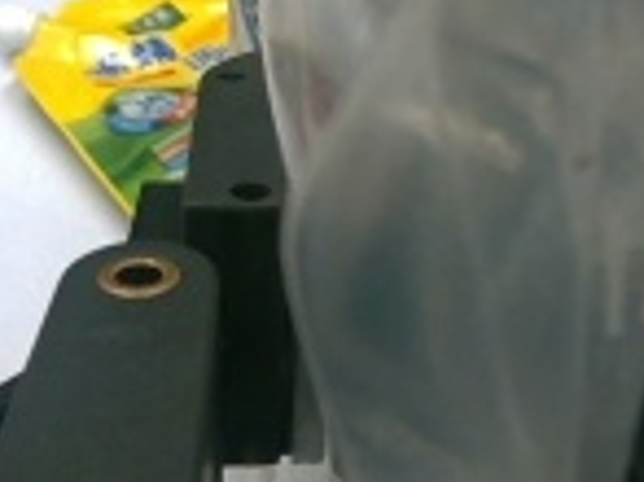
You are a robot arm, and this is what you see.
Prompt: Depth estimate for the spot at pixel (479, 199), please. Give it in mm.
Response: roughly 65 mm

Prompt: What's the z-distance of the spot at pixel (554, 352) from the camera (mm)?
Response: roughly 66 mm

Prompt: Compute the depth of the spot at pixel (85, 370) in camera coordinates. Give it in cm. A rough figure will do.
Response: roughly 7 cm

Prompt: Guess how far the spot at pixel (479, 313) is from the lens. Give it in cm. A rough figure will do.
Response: roughly 7 cm

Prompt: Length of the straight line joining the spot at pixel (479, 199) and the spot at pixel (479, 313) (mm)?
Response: roughly 8 mm

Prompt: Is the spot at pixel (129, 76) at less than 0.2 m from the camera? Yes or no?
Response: no

